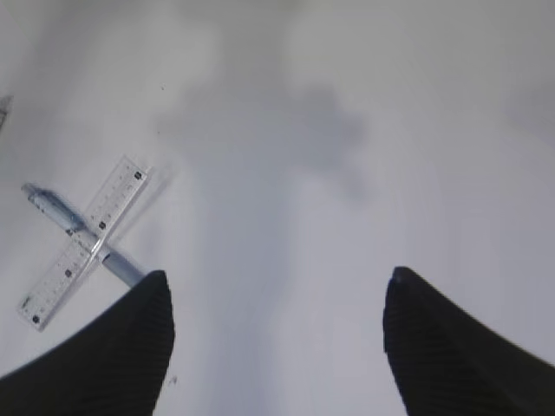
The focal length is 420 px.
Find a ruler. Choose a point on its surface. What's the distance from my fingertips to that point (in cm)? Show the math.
Where the fingertips would meet: at (274, 281), depth ≈ 12.1 cm
Ruler: at (126, 181), depth ≈ 33.5 cm
Ahead = object depth − fingertip depth = 33.5 − 12.1 = 21.4 cm
Right of the fingertips ≈ -11.9 cm
Down from the fingertips ≈ -3.3 cm
Total distance = √(ahead² + right² + down²) = √(21.4² + (-11.9)² + (-3.3)²) = 24.7 cm
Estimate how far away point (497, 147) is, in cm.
32.5
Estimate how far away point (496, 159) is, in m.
0.33
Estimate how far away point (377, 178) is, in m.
0.33
